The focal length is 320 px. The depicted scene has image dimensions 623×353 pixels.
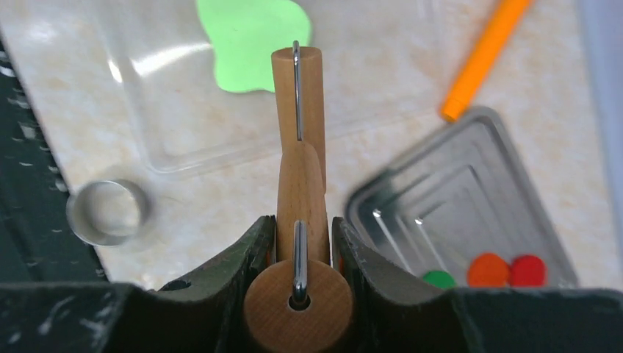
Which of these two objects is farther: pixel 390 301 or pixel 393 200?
pixel 393 200

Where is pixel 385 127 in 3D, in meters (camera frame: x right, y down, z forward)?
(0.095, -0.066, 0.411)

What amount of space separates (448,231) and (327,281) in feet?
1.36

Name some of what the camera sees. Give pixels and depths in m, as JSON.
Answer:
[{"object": "metal tray", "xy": [455, 191], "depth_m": 0.438}, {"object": "dark green disc", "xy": [439, 278], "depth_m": 0.441}, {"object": "dough", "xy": [250, 40], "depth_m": 0.363}, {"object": "wooden roller", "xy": [300, 184], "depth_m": 0.142}]

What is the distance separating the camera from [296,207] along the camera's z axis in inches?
5.16

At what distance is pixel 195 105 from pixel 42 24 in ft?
0.56

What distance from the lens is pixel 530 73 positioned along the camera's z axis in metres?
0.45

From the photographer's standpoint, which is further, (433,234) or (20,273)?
(433,234)

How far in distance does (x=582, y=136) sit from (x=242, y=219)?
511 mm

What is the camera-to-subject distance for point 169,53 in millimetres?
354

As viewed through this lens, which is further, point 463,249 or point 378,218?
point 463,249

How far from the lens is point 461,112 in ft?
1.33

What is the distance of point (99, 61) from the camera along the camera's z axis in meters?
0.34

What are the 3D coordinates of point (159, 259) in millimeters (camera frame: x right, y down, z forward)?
(-180, 96, 372)

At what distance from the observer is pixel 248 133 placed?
379 mm

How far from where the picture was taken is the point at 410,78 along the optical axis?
1.349ft

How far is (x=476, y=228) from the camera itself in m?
0.45

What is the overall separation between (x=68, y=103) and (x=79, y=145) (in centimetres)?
4.7
